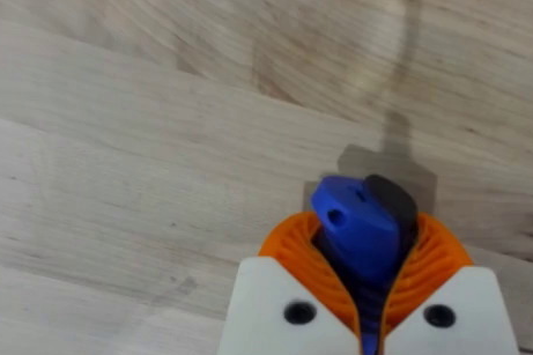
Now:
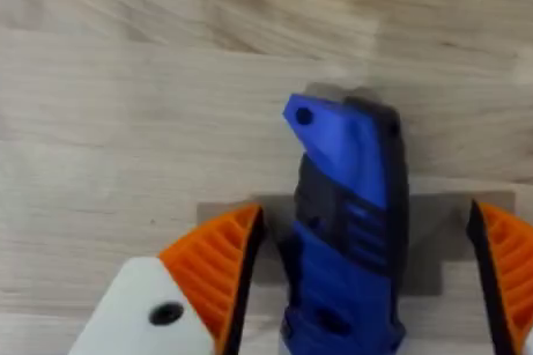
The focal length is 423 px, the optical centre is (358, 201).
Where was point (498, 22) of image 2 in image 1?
[521, 121]
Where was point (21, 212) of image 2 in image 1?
[55, 194]
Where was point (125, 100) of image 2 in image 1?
[166, 119]
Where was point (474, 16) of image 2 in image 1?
[500, 112]
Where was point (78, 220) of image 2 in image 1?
[105, 210]
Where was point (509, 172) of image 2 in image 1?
[499, 245]
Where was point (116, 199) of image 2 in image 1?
[143, 200]
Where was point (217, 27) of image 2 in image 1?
[263, 74]
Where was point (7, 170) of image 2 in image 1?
[47, 158]
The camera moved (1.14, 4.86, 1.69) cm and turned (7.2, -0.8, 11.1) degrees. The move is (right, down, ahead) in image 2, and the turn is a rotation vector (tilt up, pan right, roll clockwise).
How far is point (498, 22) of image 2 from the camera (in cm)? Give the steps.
Match in image 1: (521, 121)
Lens distortion: small
With the camera's turn undone = (521, 121) rotated by (-7.2, 0.8, -11.1) degrees = (511, 145)
Parallax in y = 145 - 22 = 123 px
Pixels from centre = 145 - 201 = -56 px
Depth = (focal length * move down - pixels from centre * move ahead) / parallax = (423 * 4.86 - (-56) * 1.69) / 123 = (2055.78 - (-94.64)) / 123 = 2150.42 / 123 = 17.5 cm
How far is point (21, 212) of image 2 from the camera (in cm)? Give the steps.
Match in image 1: (55, 194)
Lens distortion: small
With the camera's turn undone = (55, 194) rotated by (-7.2, 0.8, -11.1) degrees = (69, 305)
Parallax in y = 305 - 212 = 93 px
Pixels from centre = 305 - 201 = 104 px
Depth = (focal length * move down - pixels from centre * move ahead) / parallax = (423 * 4.86 - 104 * 1.69) / 93 = (2055.78 - 175.76) / 93 = 1880.02 / 93 = 20.2 cm
